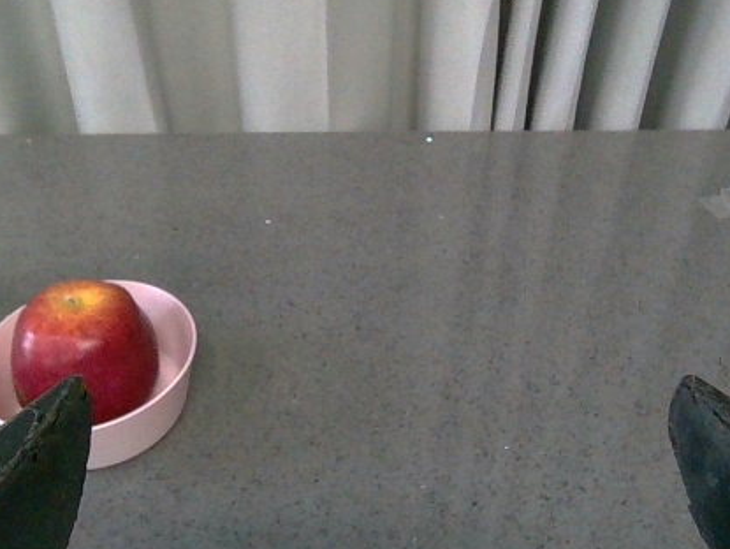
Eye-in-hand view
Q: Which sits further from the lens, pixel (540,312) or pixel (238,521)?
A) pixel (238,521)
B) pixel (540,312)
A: B
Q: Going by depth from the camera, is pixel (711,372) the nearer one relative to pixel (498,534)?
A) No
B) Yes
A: A
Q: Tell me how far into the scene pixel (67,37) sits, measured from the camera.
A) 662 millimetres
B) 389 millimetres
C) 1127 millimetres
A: A
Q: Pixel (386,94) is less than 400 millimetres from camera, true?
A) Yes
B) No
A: B
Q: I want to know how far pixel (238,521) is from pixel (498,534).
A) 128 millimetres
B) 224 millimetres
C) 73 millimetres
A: A
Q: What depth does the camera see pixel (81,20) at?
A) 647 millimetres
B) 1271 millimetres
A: A
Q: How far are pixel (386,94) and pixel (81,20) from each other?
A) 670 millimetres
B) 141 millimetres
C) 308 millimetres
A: C
